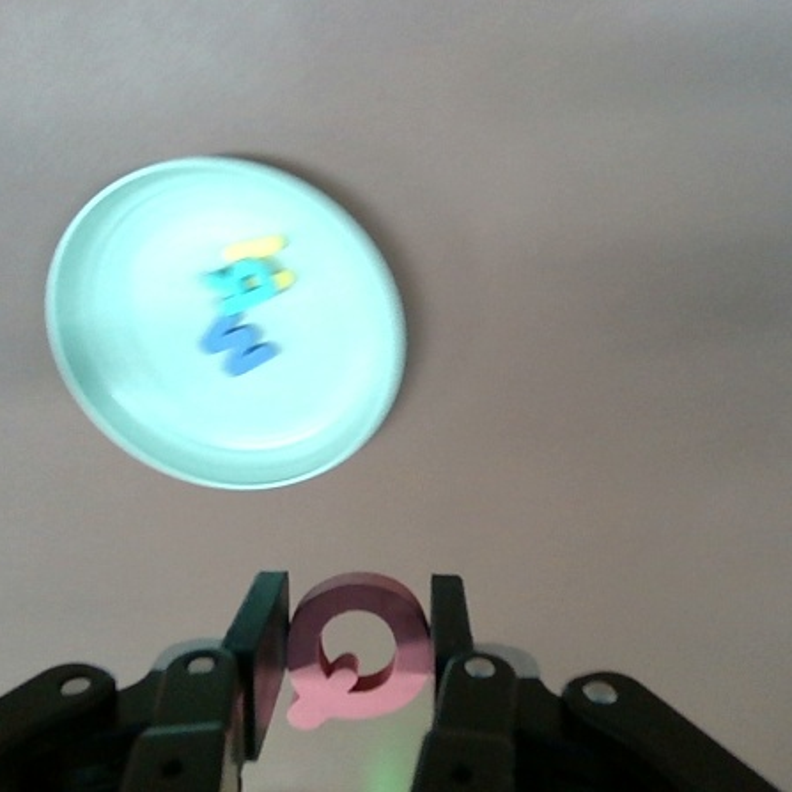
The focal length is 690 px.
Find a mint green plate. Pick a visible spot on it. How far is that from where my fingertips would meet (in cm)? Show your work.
Where the fingertips would meet: pixel (357, 634), depth ≈ 16.4 cm
Mint green plate: pixel (224, 411), depth ≈ 42.6 cm
Forward = object depth - fingertip depth = 42.6 - 16.4 = 26.2 cm
Right of the fingertips ≈ -9.9 cm
Down from the fingertips ≈ -3.9 cm
Total distance = sqrt(forward^2 + right^2 + down^2) = sqrt(26.2^2 + (-9.9)^2 + (-3.9)^2) = 28.3 cm
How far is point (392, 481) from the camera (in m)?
0.451
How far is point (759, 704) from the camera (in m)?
0.524
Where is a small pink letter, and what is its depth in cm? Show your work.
Pixel: (330, 690)
Edge pixels: (359, 573), (359, 718)
Apparent size = 718 - 573 = 145 px
Actual size ≈ 3.3 cm
Depth = focal length * actual size / apparent size = 690 * 3.3 / 145 = 15.7 cm
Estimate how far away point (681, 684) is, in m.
0.518
